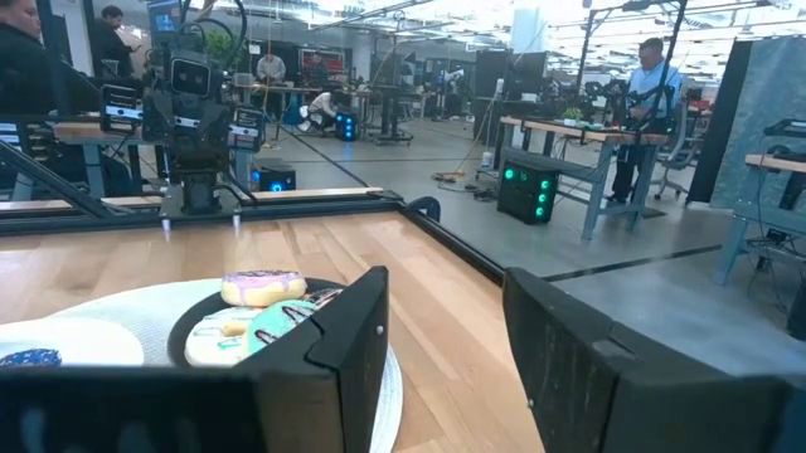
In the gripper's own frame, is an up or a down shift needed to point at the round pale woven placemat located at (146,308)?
Down.
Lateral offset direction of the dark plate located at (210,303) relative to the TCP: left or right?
Left.
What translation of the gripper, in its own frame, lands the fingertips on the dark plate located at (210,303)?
201 millimetres left, 160 millimetres down, 256 millimetres forward.
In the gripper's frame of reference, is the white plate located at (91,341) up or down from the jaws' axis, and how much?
162 millimetres down.
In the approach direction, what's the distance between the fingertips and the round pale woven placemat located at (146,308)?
270 millimetres.
